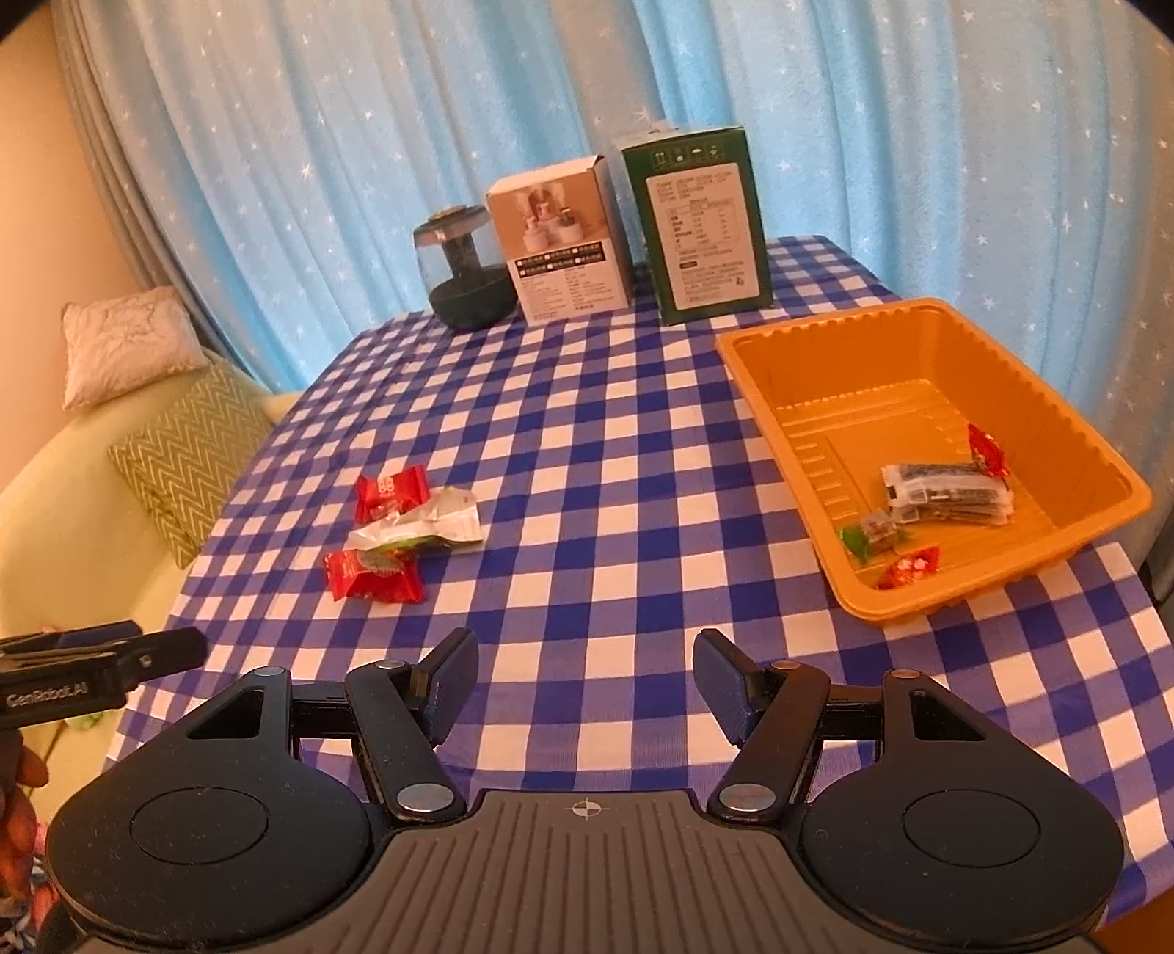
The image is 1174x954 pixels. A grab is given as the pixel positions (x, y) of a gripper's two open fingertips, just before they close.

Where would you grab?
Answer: [[330, 599], [423, 574]]

